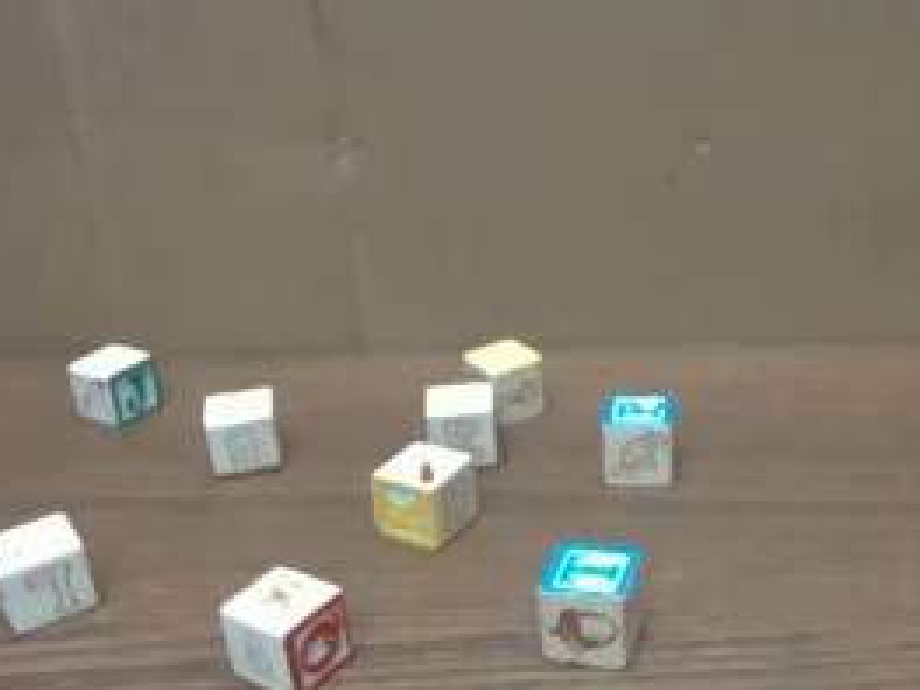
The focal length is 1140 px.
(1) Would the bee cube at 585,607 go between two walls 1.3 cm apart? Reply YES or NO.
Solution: NO
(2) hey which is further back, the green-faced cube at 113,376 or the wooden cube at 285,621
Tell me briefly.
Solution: The green-faced cube, I'd say.
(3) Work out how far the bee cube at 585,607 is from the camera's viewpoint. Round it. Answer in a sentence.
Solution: The depth is 38 cm.
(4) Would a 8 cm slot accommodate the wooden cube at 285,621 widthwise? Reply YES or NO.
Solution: YES
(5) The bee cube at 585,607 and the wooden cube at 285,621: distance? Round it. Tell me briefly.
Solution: About 10 cm, straight-line.
